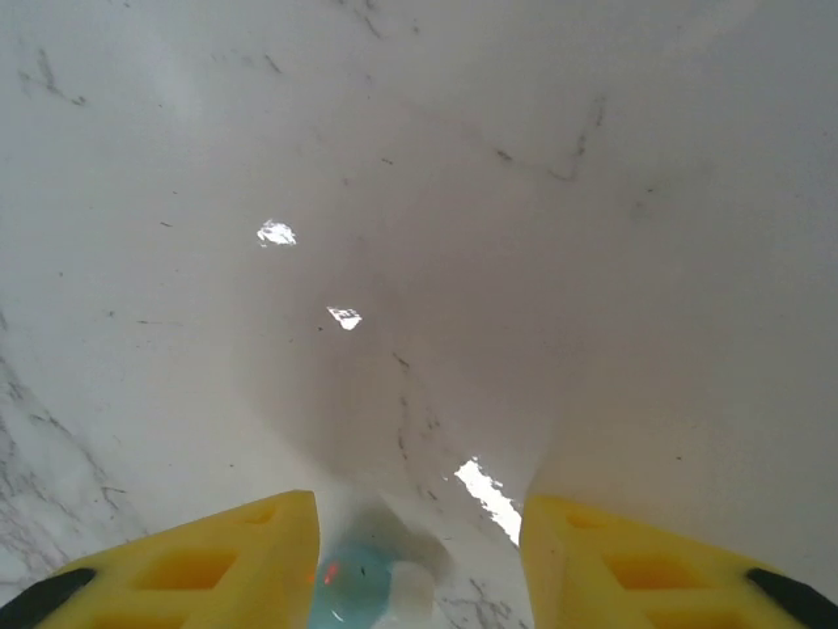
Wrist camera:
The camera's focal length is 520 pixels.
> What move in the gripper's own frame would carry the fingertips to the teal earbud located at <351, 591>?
left 1.3 cm / down 1.5 cm / back 0.5 cm
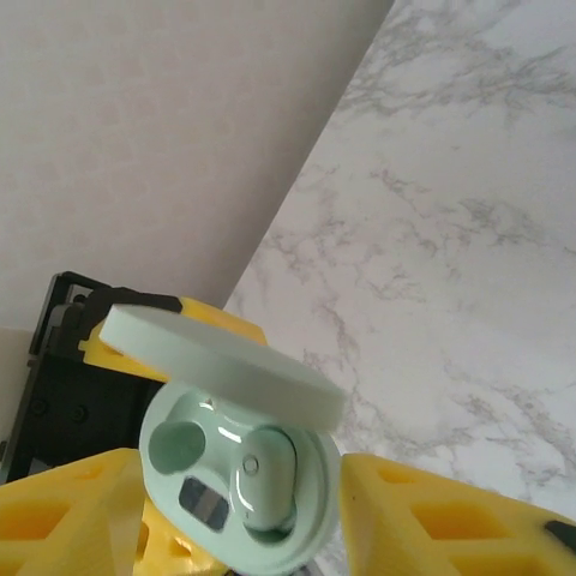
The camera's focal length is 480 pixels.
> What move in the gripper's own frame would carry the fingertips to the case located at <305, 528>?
right 1.4 cm / down 1.6 cm / back 0.1 cm
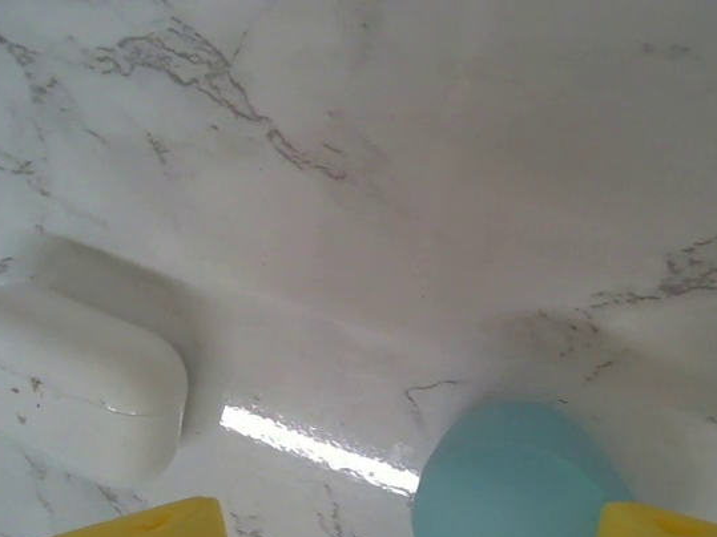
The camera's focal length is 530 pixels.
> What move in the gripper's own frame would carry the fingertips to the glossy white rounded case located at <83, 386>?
left 7.6 cm / up 0.7 cm / forward 3.3 cm
